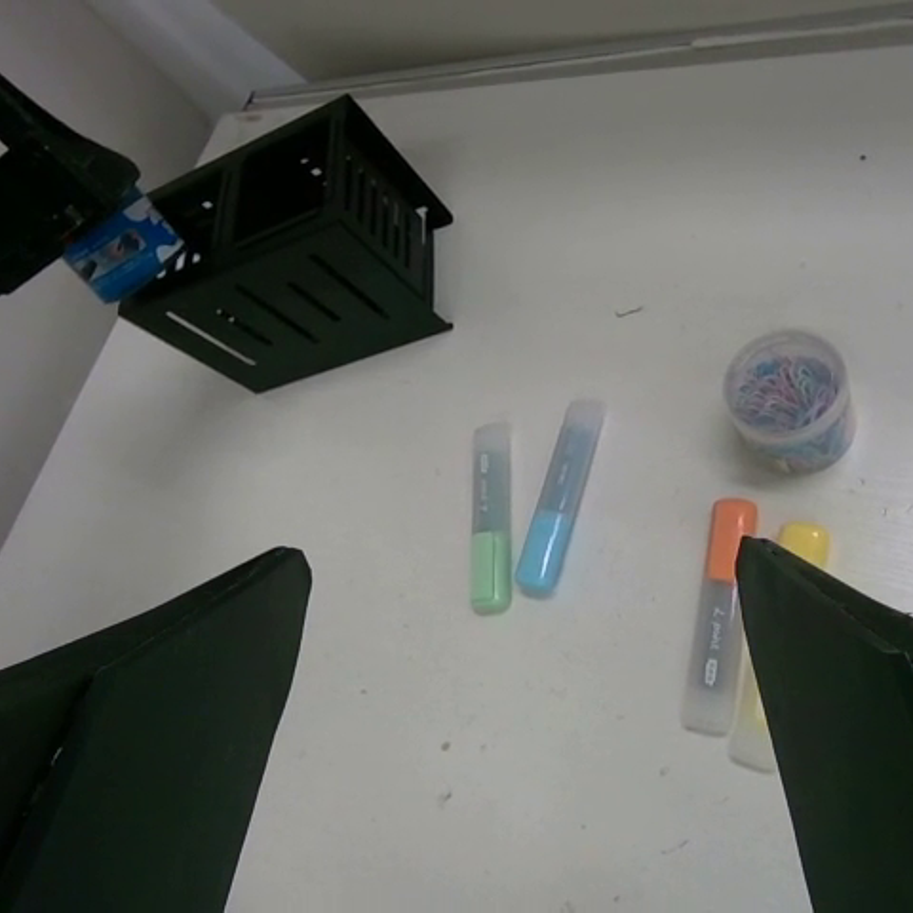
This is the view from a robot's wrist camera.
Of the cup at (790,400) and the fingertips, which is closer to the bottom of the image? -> The fingertips
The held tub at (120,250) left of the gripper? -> Yes
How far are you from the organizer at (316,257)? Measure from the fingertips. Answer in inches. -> 14.8 inches
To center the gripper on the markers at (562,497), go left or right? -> Right
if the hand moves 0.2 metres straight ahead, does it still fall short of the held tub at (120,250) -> Yes
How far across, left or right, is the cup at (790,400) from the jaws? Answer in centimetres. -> Right 12.4 centimetres
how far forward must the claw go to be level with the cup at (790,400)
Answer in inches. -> 6.9 inches
